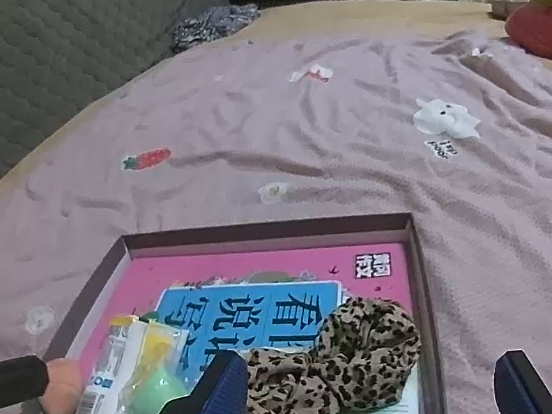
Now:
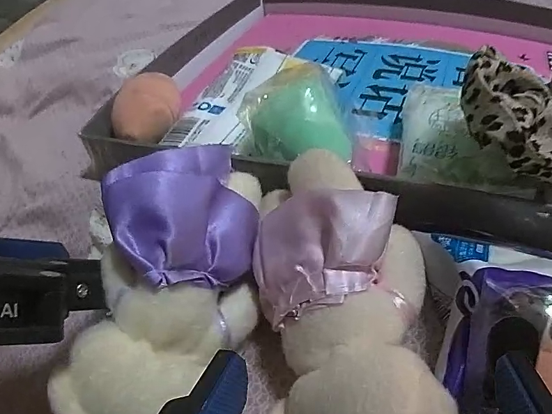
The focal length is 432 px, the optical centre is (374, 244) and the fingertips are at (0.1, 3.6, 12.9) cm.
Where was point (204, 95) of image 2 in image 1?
[96, 368]
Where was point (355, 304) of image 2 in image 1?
out of view
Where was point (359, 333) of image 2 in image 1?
out of view
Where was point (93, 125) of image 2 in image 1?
[29, 407]
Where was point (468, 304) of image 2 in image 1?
out of view
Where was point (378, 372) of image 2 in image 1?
out of view
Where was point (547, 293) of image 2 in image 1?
out of view
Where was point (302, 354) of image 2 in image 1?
out of view
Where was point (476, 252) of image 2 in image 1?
out of view
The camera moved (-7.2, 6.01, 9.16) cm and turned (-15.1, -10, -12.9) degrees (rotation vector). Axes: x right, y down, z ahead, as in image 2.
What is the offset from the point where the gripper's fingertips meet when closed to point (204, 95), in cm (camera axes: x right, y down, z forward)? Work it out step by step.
In image 1: (96, 368)
Lens distortion: too large to triangulate
Estimated depth ≈ 22.4 cm
Right of the camera ≈ -9.8 cm
Down from the camera ≈ -8.6 cm
Offset = (right, down, depth) - fingertips = (-9.8, -8.6, 22.4) - (0.1, 3.6, 12.9) = (-9.9, -12.2, 9.5) cm
Between the fingers? no
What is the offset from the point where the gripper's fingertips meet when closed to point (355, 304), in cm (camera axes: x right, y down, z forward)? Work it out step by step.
In image 1: out of view, so can't triangulate
Estimated depth ≈ 12.9 cm
Right of the camera = (x - centre x) * depth / focal length = (355 - 374) * 12.9 / 432 = -0.6 cm
Down from the camera = (y - centre y) * depth / focal length = (304 - 244) * 12.9 / 432 = 1.8 cm
Offset = (right, down, depth) - fingertips = (-0.6, 1.8, 12.9) - (0.1, 3.6, 12.9) = (-0.7, -1.8, 0.0) cm
Between the fingers? maybe
